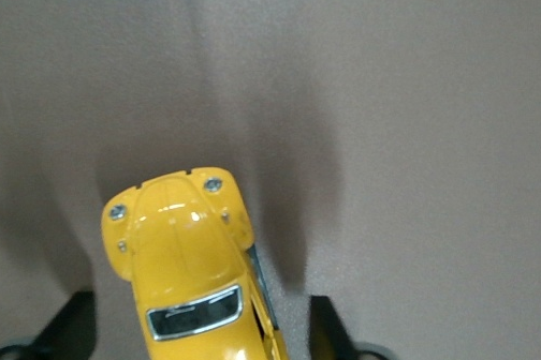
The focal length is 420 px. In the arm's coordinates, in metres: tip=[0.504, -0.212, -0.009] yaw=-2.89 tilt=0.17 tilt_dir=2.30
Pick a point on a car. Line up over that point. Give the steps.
Car: at (176, 230)
Where the gripper would land: (202, 323)
Gap right in the image ≈ -0.006 m
Gap up in the image ≈ 0.052 m
Image right, in the arm's axes = (cos(yaw), sin(yaw)) = (cos(-2.89), sin(-2.89)) = (-0.969, -0.249)
Image up, in the arm's axes = (-sin(yaw), cos(yaw)) = (0.249, -0.969)
Move = gap right × image right + gap up × image up = -0.006 × (-0.969, -0.249) + 0.052 × (0.249, -0.969) = (0.019, -0.049) m
Target = tip + move = (0.504, -0.212) + (0.019, -0.049) = (0.523, -0.261) m
Length of the move = √(0.019² + (-0.049)²) = 0.053 m
Lined up before moving (within 0.02 m)? 0.053 ≥ 0.02, so no
